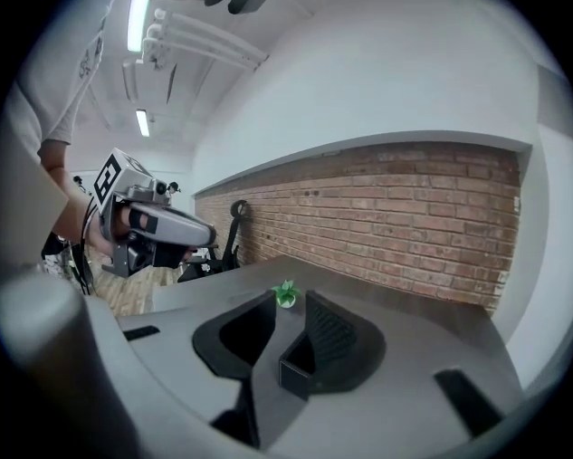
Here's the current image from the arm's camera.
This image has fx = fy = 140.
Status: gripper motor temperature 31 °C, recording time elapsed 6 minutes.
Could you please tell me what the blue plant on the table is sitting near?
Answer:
The plant is green, not blue; it's near the gripper's fingers.
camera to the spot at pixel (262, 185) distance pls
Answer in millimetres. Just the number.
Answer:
1203
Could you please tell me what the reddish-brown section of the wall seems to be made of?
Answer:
It seems to be made of bricks.
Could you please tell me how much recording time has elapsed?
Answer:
6 minutes.
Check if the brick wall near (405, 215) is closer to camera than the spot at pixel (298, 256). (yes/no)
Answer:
yes
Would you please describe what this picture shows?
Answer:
A wide-angle view from a gripper shows a small green plant on a grey table beside a partly brick wall, with a person on the left holding a handheld device.
